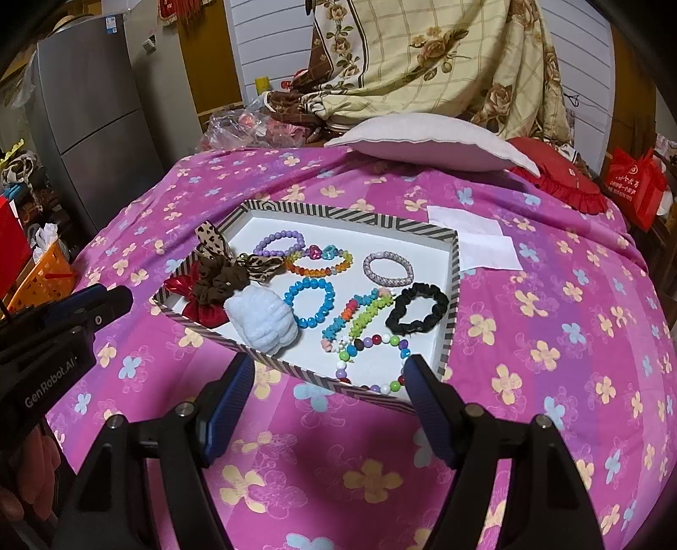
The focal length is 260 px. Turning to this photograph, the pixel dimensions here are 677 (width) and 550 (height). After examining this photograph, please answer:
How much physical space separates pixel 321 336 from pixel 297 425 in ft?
0.304

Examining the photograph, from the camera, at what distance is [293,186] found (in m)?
0.495

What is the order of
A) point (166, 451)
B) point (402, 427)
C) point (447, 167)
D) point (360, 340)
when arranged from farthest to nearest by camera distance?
point (447, 167)
point (360, 340)
point (402, 427)
point (166, 451)

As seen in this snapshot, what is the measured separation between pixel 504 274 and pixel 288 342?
0.941 feet

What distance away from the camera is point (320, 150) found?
24.56 inches

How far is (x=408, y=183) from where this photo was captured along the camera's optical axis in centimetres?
46.3

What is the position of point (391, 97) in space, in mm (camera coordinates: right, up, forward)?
(221, 651, 682)

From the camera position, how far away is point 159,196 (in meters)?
0.588

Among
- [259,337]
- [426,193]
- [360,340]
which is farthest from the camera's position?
[426,193]

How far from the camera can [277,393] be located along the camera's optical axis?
0.737 ft

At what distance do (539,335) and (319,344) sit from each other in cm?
25.6

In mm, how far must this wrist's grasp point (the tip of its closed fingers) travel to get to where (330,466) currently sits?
117

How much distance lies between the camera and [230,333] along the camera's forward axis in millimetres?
273

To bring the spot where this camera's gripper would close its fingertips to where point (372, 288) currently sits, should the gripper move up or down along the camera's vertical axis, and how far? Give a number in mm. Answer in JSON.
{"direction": "up", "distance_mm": 38}

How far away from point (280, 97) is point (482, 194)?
32.23 inches

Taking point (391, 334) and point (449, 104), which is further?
point (449, 104)

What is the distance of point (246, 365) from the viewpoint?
103mm

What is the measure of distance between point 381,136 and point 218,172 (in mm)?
459

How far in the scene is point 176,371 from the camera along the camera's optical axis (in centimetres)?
24.7

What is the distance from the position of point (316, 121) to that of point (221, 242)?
675mm

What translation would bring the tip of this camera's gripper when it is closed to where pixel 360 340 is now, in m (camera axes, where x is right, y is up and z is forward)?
(0.031, -0.013, 0.115)

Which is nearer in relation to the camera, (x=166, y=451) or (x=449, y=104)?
(x=166, y=451)

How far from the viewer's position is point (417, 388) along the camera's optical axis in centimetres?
9.5

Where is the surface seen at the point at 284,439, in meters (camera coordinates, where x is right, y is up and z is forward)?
(-0.037, -0.129, 0.195)

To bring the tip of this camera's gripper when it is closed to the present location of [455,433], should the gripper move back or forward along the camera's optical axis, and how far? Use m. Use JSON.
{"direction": "back", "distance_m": 0.066}

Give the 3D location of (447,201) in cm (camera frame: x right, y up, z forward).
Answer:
(21.5, 15.6, 40.5)

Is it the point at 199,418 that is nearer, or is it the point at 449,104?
the point at 199,418
